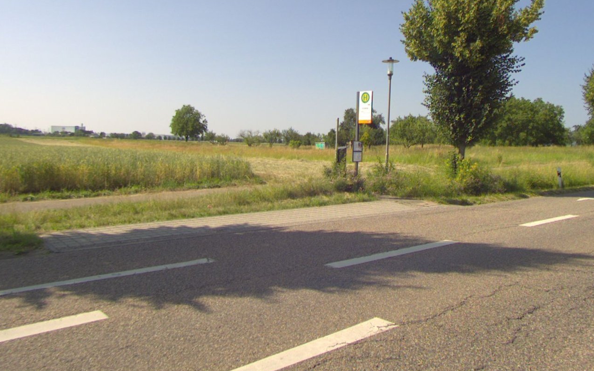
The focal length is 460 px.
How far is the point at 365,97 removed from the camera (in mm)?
14677

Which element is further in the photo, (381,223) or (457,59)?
(457,59)

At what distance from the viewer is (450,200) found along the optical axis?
1505 centimetres

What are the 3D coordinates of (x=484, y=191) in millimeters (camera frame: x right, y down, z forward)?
(7523, 223, 18754)

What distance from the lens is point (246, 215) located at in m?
10.8

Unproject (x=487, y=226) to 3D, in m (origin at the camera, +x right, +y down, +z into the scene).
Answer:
(4.01, 0.81, 9.89)

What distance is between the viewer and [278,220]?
10.4 m

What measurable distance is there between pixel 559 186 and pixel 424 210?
12.1 m

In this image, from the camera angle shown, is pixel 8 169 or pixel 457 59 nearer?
pixel 8 169

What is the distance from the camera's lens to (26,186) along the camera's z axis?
13.6m

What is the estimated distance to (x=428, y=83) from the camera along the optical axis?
64.4 feet

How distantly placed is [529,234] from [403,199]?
241 inches

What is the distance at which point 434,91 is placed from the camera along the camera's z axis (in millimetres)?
19205

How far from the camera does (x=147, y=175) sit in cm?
1645

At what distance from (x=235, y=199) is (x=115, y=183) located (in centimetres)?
511

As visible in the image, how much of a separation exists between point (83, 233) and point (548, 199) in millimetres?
15132

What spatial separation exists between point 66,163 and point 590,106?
3401cm

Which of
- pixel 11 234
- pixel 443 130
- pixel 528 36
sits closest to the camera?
pixel 11 234

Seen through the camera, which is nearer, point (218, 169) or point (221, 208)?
point (221, 208)

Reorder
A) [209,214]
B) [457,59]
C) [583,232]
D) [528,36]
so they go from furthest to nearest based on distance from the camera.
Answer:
[457,59] → [528,36] → [209,214] → [583,232]

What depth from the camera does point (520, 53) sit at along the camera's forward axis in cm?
1844

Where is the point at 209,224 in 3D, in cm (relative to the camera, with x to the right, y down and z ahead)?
(-181, 77, 958)

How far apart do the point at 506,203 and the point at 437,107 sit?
5651mm
